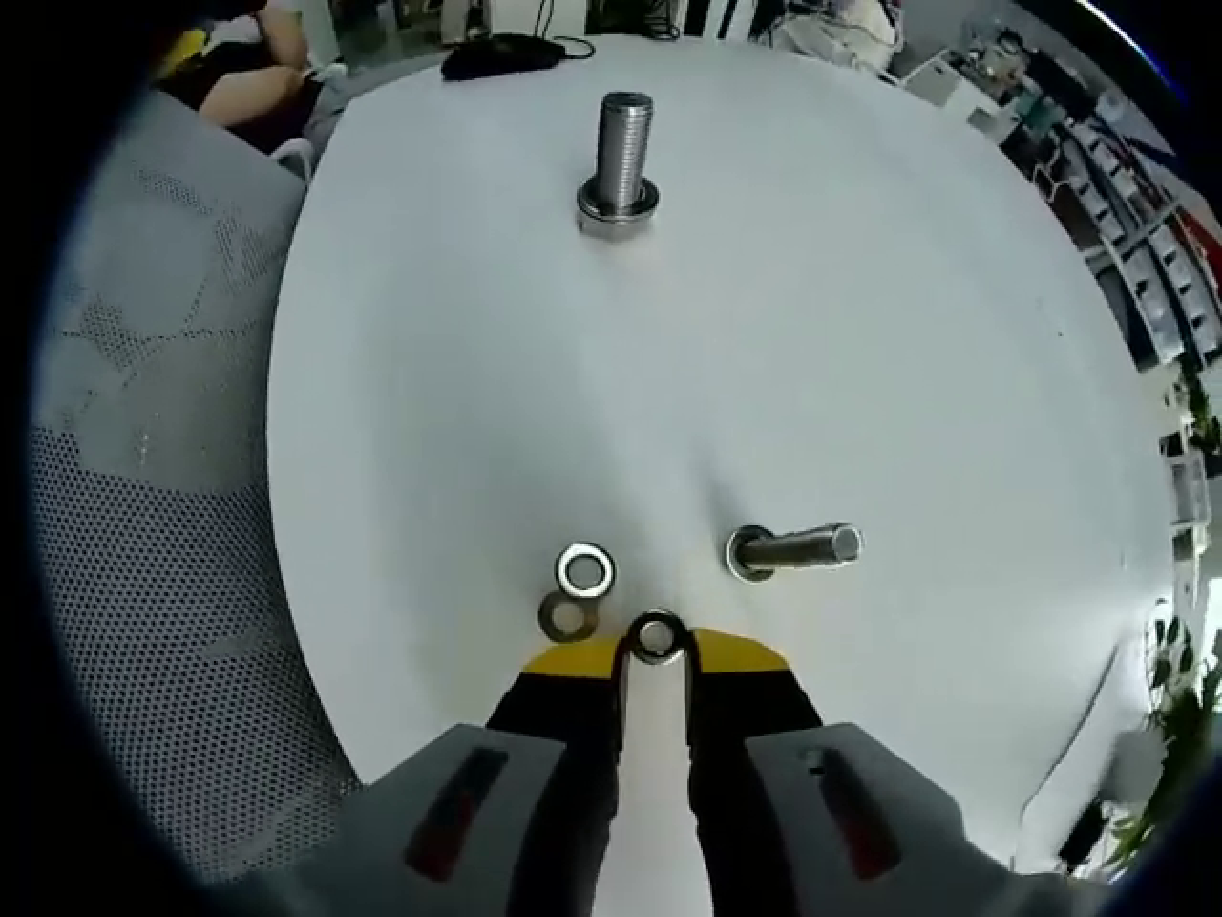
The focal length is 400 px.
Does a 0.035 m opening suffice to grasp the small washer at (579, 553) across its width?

yes

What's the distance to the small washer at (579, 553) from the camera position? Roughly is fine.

approx. 13 cm

